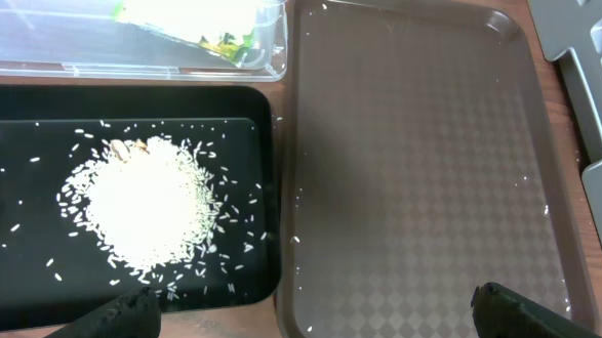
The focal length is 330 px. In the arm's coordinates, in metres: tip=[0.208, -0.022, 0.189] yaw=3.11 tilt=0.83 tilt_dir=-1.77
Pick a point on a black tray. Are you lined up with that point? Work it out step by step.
Black tray: at (26, 133)
Going straight down, the gripper lands at: (270, 307)
Offset right in the image ≈ -0.222 m
Offset up in the image ≈ 0.141 m
Image right, in the arm's axes = (cos(yaw), sin(yaw)) = (cos(3.11), sin(3.11)) = (-1.000, 0.032)
Image up, in the arm's axes = (-sin(yaw), cos(yaw)) = (-0.032, -1.000)
Move = offset right · image right + offset up · image up = -0.222 · (-1.000, 0.032) + 0.141 · (-0.032, -1.000) = (0.217, -0.148) m
New position = tip + move = (0.208, -0.022) + (0.217, -0.148) = (0.425, -0.170) m
Distance to move = √(0.217² + (-0.148)²) = 0.263 m
Lined up (within 0.02 m)? 0.263 ≥ 0.02, so no
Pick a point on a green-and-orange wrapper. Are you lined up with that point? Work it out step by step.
Green-and-orange wrapper: at (225, 30)
Going straight down, the gripper lands at: (270, 307)
Offset right in the image ≈ -0.059 m
Offset up in the image ≈ 0.251 m
Image right, in the arm's axes = (cos(yaw), sin(yaw)) = (cos(3.11), sin(3.11)) = (-1.000, 0.032)
Image up, in the arm's axes = (-sin(yaw), cos(yaw)) = (-0.032, -1.000)
Move = offset right · image right + offset up · image up = -0.059 · (-1.000, 0.032) + 0.251 · (-0.032, -1.000) = (0.051, -0.253) m
New position = tip + move = (0.208, -0.022) + (0.051, -0.253) = (0.259, -0.275) m
Distance to move = √(0.051² + (-0.253)²) = 0.258 m
Lined up (within 0.02 m)? 0.258 ≥ 0.02, so no
